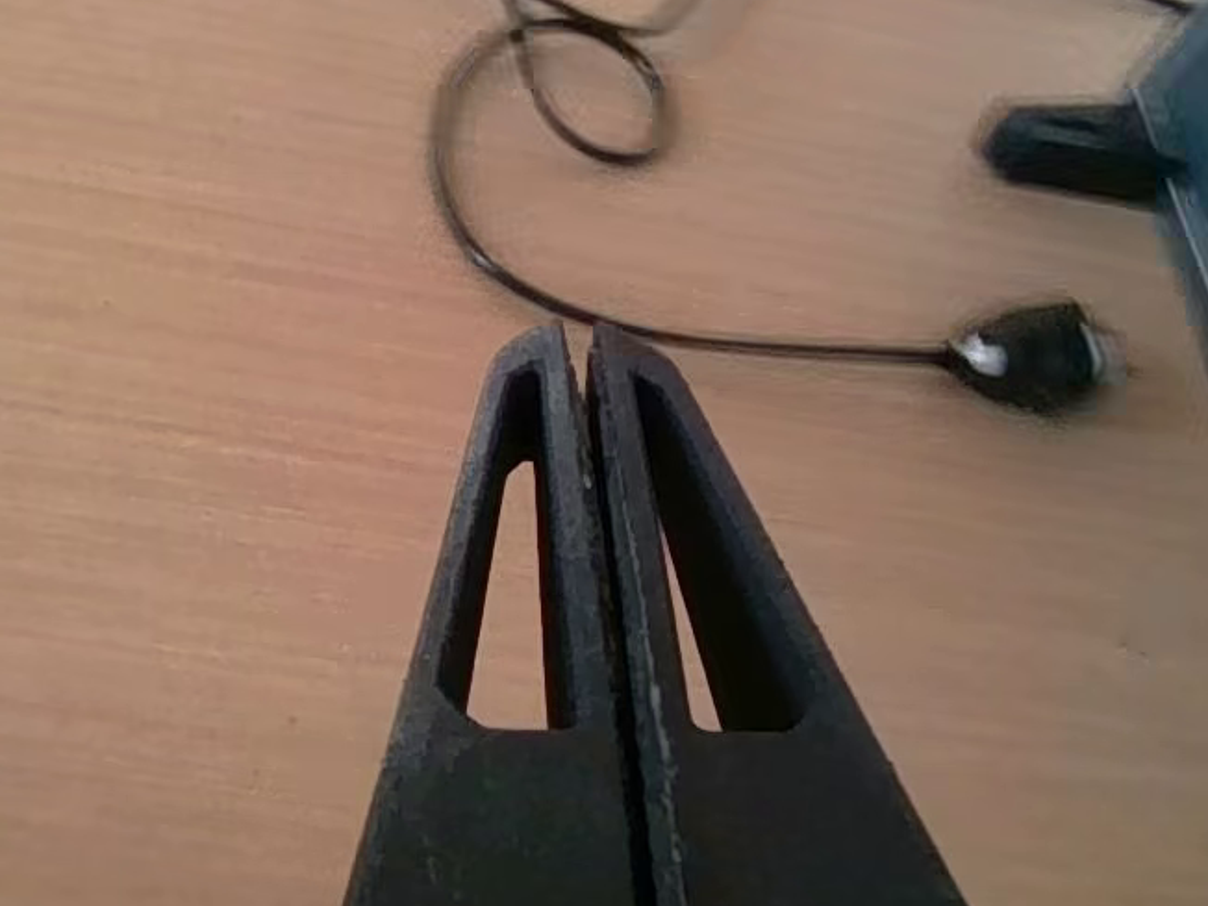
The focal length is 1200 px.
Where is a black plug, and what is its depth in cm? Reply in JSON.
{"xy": [1031, 356], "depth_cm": 33.3}
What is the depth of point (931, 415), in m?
0.335
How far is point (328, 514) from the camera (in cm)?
27.9
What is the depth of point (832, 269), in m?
0.361
